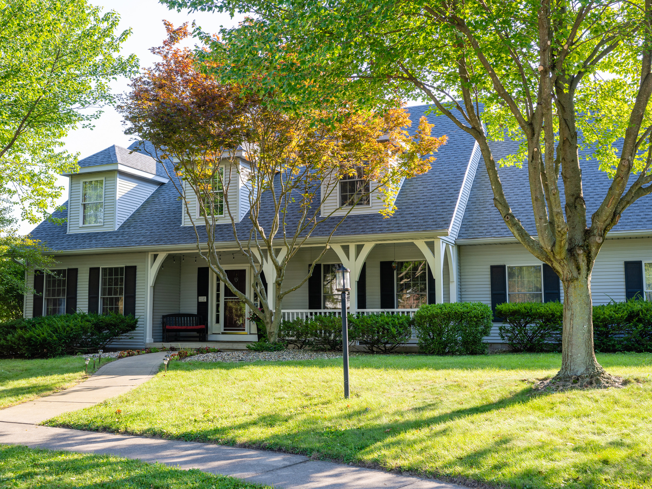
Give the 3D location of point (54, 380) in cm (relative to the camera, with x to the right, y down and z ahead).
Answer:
(-499, 250, 1006)

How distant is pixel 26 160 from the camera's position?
14531 mm

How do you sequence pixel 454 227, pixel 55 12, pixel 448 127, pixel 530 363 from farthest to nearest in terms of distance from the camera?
pixel 448 127
pixel 454 227
pixel 55 12
pixel 530 363

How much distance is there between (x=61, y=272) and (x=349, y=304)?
33.3 feet

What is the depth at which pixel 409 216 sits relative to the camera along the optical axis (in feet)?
45.8

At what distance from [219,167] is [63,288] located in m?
7.11

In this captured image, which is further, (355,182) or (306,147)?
(355,182)

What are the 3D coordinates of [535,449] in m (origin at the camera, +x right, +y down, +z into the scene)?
(1.86, 1.81, 4.79)

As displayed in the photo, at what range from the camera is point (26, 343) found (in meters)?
14.0

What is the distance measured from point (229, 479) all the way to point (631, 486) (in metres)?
3.07

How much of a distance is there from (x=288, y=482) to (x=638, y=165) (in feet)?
29.3

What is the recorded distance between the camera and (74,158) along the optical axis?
1488cm

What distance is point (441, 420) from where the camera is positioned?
19.5 ft

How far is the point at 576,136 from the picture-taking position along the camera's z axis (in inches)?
303

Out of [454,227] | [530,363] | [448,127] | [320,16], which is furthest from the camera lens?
[448,127]

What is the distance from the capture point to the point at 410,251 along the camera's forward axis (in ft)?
50.2

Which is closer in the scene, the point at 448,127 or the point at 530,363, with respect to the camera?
the point at 530,363

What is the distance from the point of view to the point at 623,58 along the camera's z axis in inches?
354

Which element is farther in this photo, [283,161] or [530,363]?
[283,161]

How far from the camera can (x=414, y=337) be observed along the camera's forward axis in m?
13.6

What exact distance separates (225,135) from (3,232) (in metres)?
8.81

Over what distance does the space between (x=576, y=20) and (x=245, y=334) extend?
12.4 metres

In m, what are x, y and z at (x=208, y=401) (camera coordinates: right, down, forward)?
(-1.61, 2.15, 7.47)
